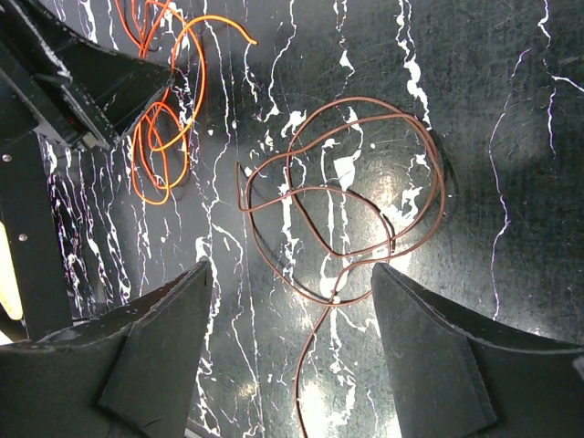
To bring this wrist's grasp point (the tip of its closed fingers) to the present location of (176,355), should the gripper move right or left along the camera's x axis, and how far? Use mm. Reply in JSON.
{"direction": "left", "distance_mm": 33}

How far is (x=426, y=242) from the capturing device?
0.633ft

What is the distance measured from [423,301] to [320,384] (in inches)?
7.33

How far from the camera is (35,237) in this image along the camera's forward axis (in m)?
0.435

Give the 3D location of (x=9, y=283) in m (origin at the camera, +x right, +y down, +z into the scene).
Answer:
(-0.423, 0.089, 0.522)

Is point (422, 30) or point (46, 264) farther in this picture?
point (46, 264)

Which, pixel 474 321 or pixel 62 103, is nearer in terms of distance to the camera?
pixel 474 321

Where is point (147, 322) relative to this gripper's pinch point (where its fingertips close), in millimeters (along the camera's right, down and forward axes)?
(-33, 4, -65)

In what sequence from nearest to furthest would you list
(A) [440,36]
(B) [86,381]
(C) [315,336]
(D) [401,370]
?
(B) [86,381], (D) [401,370], (A) [440,36], (C) [315,336]

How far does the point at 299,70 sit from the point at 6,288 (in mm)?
570

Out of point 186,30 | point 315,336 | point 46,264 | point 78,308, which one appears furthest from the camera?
point 78,308

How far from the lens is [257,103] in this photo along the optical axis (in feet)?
0.806

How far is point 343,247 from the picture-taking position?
0.225 metres

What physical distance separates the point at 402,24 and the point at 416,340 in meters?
0.159

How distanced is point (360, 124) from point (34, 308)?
1.498ft

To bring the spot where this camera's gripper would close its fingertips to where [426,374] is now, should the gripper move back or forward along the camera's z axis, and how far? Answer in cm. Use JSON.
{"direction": "back", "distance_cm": 6.1}

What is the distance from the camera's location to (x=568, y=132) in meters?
0.149

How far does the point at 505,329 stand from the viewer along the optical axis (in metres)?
0.078

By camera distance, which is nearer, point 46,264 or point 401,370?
point 401,370

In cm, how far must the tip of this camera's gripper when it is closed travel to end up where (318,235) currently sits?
8.8

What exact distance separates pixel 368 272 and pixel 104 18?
0.345 meters

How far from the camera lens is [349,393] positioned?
0.796ft

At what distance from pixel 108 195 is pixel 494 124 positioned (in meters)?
0.381

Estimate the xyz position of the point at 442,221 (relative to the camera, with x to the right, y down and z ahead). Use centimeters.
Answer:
(7.7, -0.1, 18.6)

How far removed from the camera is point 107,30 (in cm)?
34.1

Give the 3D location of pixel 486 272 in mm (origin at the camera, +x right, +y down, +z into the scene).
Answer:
(96, 25, 177)

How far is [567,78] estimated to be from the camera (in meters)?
0.146
